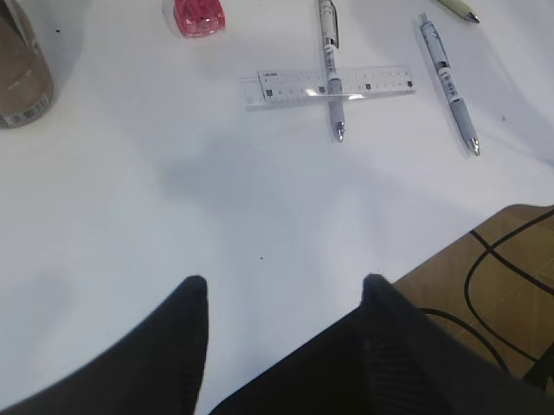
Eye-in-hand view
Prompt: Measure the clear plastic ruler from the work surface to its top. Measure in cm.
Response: 1.7 cm

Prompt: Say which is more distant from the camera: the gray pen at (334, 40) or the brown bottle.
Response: The gray pen

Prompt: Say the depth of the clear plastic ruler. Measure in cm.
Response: 33.9 cm

